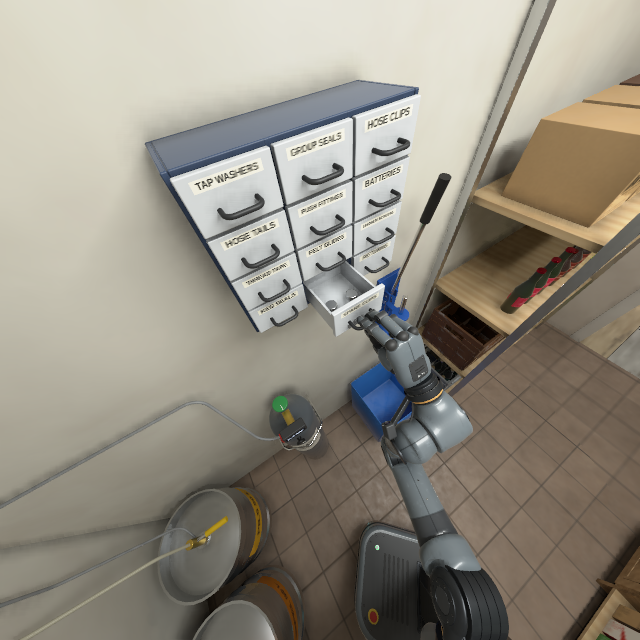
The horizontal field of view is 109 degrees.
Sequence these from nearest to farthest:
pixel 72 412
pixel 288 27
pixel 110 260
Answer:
pixel 288 27
pixel 110 260
pixel 72 412

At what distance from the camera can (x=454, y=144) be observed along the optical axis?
2.049ft

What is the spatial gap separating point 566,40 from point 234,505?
2046 millimetres

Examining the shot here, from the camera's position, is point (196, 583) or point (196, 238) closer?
point (196, 238)

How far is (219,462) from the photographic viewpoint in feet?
4.04

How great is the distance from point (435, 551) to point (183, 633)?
59.37 inches

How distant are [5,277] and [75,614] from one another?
1249 millimetres

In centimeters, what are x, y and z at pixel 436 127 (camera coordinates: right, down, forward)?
(28.4, -47.0, 55.6)

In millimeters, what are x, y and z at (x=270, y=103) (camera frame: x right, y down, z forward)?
(-78, -339, 357)

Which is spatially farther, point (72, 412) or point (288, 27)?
point (72, 412)

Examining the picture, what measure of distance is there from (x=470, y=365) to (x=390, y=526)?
3.374ft

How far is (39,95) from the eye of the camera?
24.8cm

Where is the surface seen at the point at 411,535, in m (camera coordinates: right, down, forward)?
(0.486, 1.146, 1.211)

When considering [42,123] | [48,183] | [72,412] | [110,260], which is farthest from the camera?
[72,412]

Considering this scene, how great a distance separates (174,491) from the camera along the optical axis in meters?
1.16

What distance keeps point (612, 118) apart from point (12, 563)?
2.11m

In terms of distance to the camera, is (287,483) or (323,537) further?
(287,483)

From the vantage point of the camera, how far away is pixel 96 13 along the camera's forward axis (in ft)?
0.77

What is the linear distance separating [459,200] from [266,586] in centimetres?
187.3

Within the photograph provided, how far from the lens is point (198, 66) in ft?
0.96

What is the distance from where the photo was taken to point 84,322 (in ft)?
1.38

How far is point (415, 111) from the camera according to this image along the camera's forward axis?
33.3 cm

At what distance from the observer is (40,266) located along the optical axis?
0.34 m
